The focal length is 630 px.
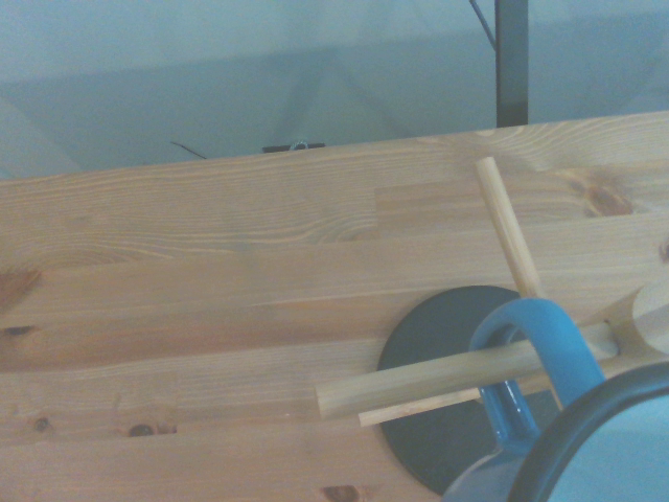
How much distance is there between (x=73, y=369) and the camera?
50.7 cm

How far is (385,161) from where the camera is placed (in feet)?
1.77

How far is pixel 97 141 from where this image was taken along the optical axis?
1.12 metres

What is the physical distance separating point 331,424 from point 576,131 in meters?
0.31

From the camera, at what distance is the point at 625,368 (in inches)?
7.05

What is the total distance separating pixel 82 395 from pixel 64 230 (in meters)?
0.14

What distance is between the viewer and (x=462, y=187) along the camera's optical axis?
0.53 meters

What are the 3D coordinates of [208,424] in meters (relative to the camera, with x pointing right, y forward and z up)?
(-0.094, 0.484, -0.126)

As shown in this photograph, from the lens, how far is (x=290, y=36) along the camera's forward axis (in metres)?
0.90

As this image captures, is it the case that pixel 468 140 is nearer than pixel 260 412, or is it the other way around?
pixel 260 412

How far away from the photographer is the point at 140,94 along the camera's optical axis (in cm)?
100.1

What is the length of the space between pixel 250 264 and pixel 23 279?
19.2 centimetres

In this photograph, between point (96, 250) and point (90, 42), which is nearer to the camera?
point (96, 250)

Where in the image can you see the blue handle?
(560, 341)

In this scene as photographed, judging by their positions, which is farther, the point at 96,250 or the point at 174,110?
the point at 174,110

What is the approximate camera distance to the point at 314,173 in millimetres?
541

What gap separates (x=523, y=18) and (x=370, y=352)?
0.33 meters

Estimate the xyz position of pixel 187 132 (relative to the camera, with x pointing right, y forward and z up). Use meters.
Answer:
(-0.250, 1.103, 0.220)
